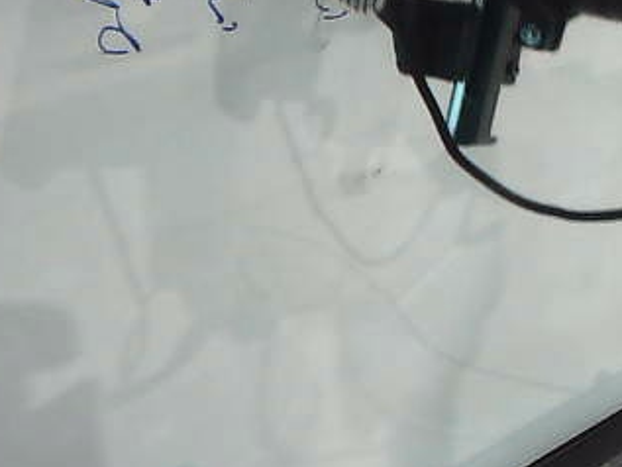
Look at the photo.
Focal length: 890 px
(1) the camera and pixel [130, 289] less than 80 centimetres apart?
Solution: yes
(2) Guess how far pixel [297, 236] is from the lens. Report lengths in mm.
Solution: Roughly 497 millimetres from the viewpoint.
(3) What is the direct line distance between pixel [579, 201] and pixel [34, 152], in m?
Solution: approx 0.384 metres
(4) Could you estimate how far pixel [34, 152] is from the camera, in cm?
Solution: Somewhere near 39.3 centimetres.
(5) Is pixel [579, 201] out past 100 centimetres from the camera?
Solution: no
